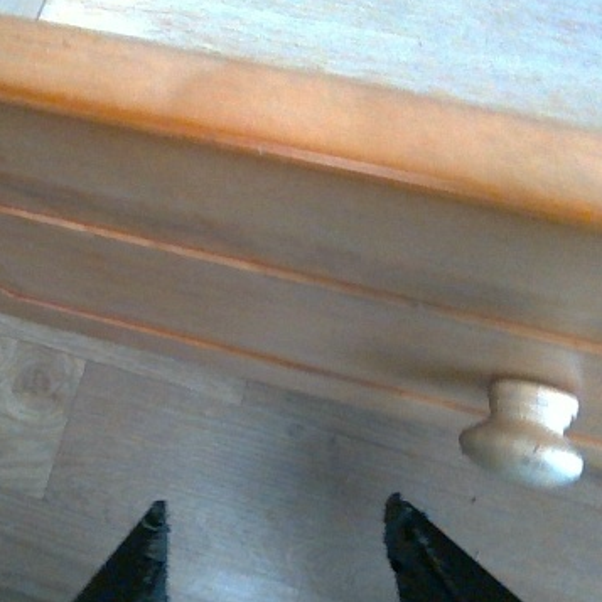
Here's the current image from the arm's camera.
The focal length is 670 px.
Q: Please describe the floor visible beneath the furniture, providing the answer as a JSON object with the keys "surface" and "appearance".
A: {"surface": "floor", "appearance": "wood-look planks"}
Q: Give the lateral move that would center the gripper on the round knob at x=525, y=432.
A: I'd say 58 mm right.
Q: Give me the depth of the round knob at x=525, y=432.
A: Roughly 142 mm.
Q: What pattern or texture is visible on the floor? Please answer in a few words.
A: Wood grain with plank seams
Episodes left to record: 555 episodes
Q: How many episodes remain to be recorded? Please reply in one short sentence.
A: There are 555 episodes left to record.
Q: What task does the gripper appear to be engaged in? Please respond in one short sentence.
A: The gripper appears to be positioned near a drawer, possibly to open or close it.
